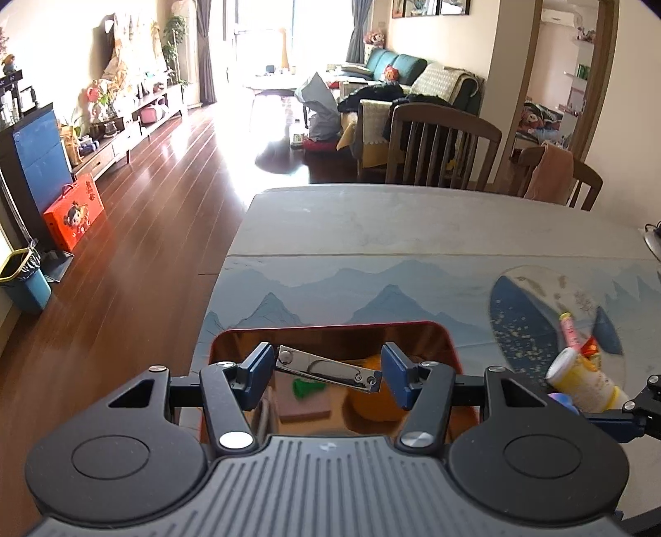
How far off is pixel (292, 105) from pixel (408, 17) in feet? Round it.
Roughly 6 feet in a straight line.
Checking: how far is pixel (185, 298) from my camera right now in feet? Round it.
I'd estimate 4 feet.
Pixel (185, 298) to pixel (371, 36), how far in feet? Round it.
Somewhere around 14 feet.
